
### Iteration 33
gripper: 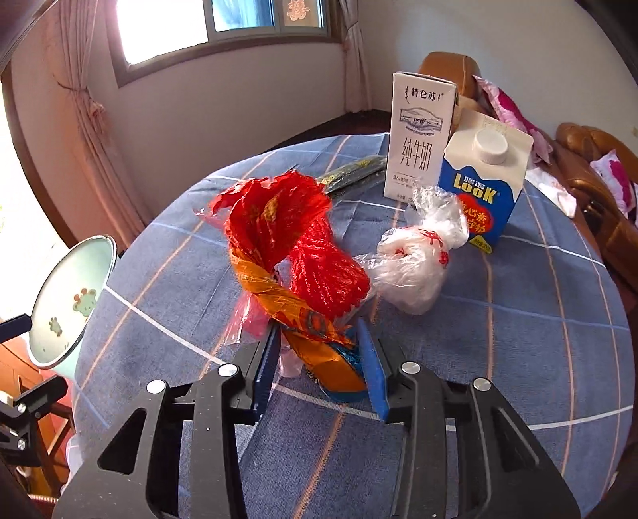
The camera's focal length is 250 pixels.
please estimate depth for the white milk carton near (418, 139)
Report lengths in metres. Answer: approximately 0.185 m
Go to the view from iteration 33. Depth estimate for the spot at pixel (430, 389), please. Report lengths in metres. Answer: approximately 0.063 m
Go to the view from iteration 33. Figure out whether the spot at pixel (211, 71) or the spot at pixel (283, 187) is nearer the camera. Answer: the spot at pixel (283, 187)

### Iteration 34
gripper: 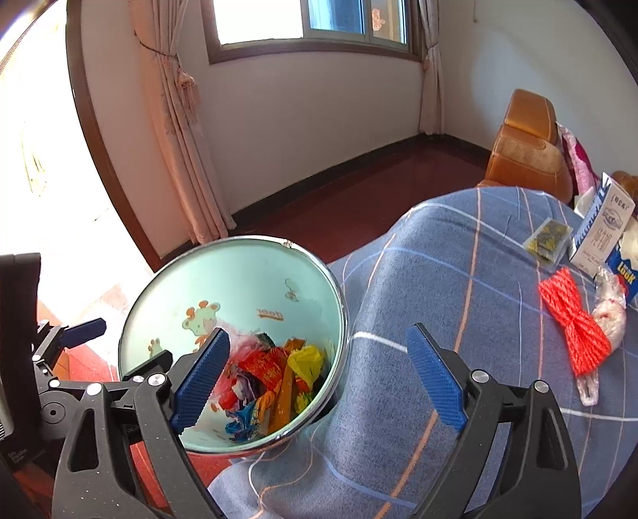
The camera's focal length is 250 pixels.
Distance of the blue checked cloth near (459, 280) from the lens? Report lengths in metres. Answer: approximately 0.187 m
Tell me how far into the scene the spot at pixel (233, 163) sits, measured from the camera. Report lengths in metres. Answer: approximately 1.041 m
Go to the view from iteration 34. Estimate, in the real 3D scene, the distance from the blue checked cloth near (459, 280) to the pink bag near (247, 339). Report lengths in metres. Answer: approximately 0.257 m

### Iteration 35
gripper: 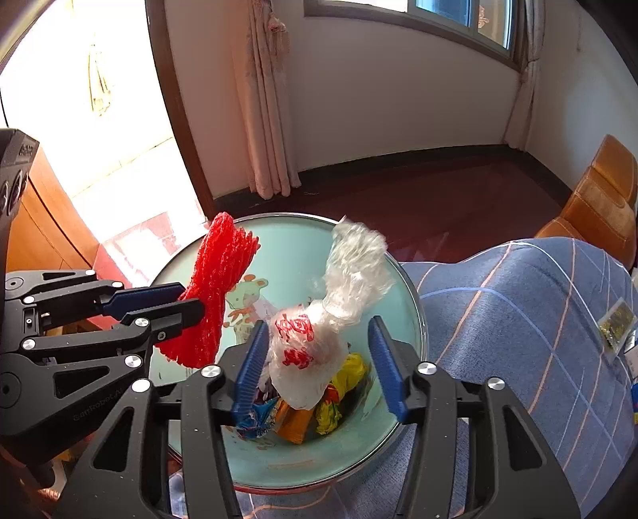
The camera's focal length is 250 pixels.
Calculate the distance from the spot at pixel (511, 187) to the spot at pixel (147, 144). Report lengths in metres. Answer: approximately 3.231 m
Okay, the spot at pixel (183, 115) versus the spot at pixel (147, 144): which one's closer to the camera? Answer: the spot at pixel (183, 115)
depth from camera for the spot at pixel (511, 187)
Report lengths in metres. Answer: approximately 1.340 m
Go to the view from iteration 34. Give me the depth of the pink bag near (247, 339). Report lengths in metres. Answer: approximately 0.303 m
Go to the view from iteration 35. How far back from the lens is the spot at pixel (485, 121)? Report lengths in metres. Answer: approximately 1.303 m
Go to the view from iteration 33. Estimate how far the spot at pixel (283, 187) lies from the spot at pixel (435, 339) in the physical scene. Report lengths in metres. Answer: approximately 0.132 m
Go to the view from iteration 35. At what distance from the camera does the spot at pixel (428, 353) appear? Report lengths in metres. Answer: approximately 0.137 m
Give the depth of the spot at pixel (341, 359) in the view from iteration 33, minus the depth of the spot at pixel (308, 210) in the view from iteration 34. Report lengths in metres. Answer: -1.254 m
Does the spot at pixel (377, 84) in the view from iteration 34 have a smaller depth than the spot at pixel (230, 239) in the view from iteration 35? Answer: no
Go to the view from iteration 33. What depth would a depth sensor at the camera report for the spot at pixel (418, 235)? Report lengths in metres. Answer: approximately 0.147 m
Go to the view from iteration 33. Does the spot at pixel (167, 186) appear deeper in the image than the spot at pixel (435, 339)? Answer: yes
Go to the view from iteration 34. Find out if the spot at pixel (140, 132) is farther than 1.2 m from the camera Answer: no
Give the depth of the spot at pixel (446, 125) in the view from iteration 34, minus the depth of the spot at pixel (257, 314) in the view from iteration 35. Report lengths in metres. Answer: 1.636 m
